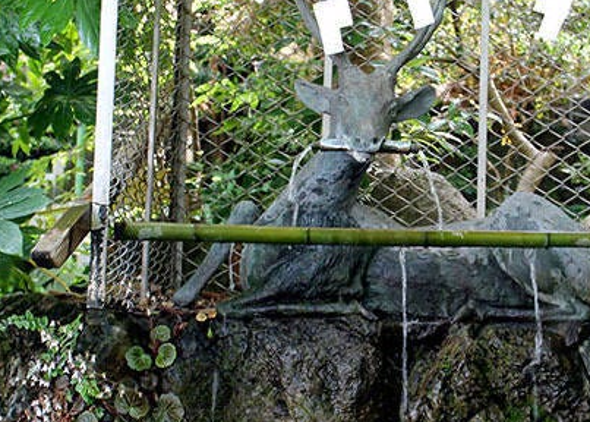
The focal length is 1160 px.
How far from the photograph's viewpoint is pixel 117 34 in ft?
13.8

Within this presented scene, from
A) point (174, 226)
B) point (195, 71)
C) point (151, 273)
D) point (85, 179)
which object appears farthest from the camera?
point (85, 179)

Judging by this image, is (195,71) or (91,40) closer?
(91,40)

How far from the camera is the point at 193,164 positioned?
542 centimetres

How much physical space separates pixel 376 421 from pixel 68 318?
41.5 inches

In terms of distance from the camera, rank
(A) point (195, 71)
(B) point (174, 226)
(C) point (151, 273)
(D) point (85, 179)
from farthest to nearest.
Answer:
(D) point (85, 179) → (A) point (195, 71) → (C) point (151, 273) → (B) point (174, 226)

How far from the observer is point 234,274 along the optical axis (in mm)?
4875

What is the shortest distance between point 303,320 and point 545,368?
2.65 ft

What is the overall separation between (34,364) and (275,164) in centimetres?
211

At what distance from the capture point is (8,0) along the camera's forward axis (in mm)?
4221

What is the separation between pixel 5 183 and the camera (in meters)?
3.92

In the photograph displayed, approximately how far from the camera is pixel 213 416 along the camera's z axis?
3785 mm

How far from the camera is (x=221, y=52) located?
5.38 m

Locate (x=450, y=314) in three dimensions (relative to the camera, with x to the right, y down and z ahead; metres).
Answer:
(0.54, 0.36, 4.00)

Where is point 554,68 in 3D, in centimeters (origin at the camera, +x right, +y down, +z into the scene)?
(132, -73, 581)

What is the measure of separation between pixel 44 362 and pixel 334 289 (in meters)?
0.98

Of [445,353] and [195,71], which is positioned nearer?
[445,353]

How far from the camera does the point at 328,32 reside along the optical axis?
403cm

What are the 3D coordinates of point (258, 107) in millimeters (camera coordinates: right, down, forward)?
(-177, -504, 5682)

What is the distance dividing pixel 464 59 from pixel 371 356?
6.80 feet

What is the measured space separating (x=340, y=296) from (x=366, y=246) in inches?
7.7

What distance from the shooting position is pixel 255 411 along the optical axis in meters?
3.77

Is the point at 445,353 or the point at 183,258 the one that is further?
the point at 183,258
